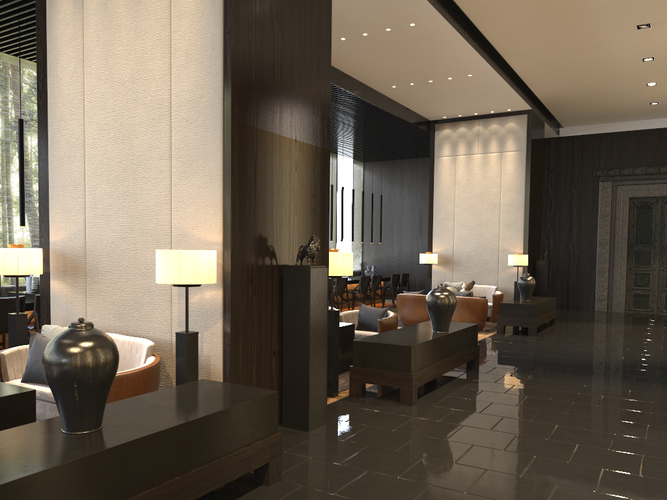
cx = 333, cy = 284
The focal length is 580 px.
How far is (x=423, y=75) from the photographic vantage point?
9.30 metres

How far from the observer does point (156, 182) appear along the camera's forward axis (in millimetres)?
4184

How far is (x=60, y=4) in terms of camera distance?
466 cm

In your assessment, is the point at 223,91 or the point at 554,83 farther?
the point at 554,83

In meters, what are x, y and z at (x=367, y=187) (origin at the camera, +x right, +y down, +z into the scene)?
(0.99, -2.80, 16.61)

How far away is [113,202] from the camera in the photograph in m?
4.43

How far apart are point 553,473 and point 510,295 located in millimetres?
8606

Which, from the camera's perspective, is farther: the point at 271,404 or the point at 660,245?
the point at 660,245

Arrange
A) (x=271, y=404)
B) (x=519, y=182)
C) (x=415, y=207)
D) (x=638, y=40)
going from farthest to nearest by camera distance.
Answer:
(x=415, y=207)
(x=519, y=182)
(x=638, y=40)
(x=271, y=404)

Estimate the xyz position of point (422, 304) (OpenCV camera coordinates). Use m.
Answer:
(1.55, 0.35, 10.08)

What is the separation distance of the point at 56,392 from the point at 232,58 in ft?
7.87

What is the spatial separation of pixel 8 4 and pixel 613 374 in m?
7.70

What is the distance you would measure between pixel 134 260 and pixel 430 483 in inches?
104

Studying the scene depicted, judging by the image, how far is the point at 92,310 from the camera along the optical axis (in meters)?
4.61

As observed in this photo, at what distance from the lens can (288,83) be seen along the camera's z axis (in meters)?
4.31

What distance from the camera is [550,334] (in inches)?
374

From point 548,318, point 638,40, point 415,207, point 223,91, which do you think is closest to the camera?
point 223,91

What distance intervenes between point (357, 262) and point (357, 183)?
2304mm

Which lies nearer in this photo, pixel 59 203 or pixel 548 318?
pixel 59 203

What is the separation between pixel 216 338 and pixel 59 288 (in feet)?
5.76

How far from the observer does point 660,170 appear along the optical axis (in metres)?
12.8

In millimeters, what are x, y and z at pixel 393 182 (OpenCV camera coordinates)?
(1692, -2853, 16195)

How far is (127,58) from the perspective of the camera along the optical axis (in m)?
4.29
